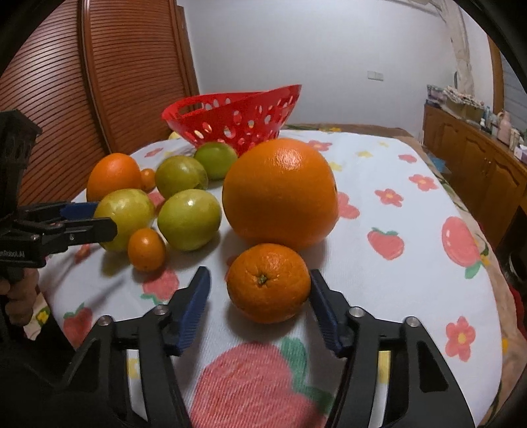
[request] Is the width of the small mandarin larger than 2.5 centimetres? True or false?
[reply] True.
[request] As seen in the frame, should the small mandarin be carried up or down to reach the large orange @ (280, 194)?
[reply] Up.
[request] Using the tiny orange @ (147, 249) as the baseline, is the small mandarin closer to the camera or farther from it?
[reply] Closer.
